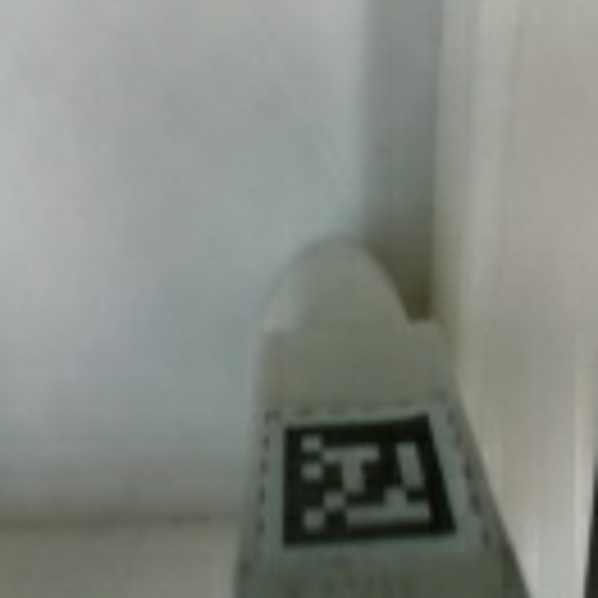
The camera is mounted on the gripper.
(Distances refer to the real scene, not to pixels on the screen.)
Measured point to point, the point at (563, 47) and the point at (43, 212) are 9.7 centimeters apart.
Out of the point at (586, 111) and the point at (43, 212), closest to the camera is the point at (586, 111).
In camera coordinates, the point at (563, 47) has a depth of 11.7 centimeters.
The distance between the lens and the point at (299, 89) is 14.2 centimeters.
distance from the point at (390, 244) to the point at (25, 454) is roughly 8.0 centimeters
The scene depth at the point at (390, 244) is 14.8 centimeters.
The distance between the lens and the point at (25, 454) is 15.2 centimeters.
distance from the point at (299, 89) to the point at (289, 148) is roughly 0.7 centimeters
